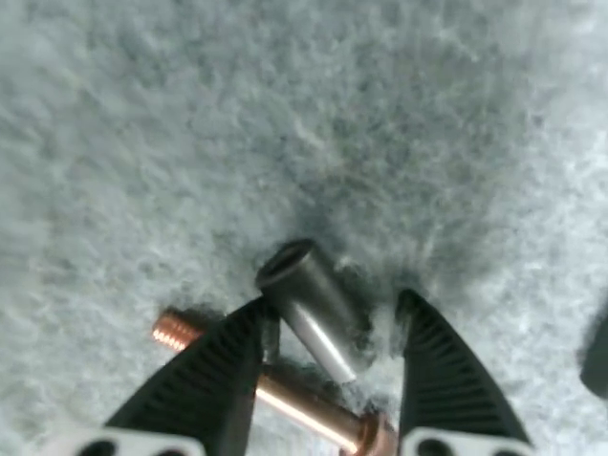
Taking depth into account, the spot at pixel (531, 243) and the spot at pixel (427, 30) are 2 in apart.
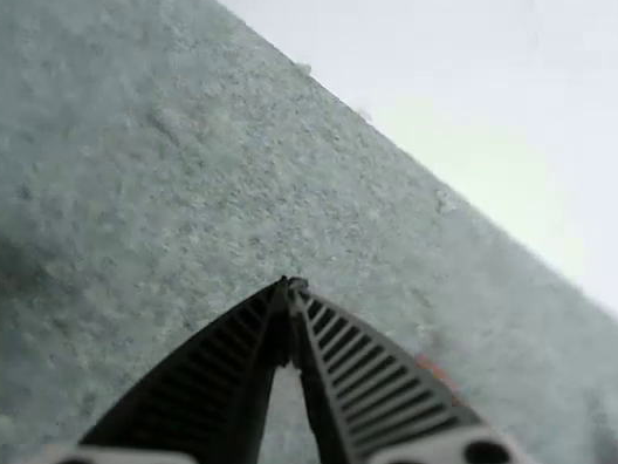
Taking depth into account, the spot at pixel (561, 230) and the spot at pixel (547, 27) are 7 in apart.
